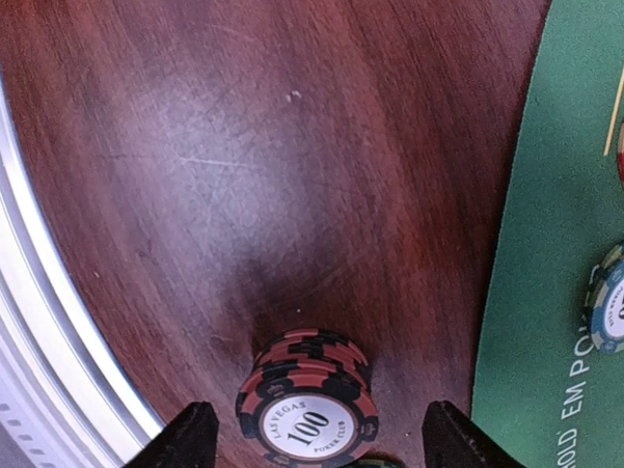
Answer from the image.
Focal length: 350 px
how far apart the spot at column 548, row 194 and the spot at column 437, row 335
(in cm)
5.7cm.

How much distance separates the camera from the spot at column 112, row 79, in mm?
93mm.

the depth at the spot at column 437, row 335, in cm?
10.6cm.

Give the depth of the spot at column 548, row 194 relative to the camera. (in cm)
9.2cm.

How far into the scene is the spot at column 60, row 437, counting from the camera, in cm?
12.8cm.

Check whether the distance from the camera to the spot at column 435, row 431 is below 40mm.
No.

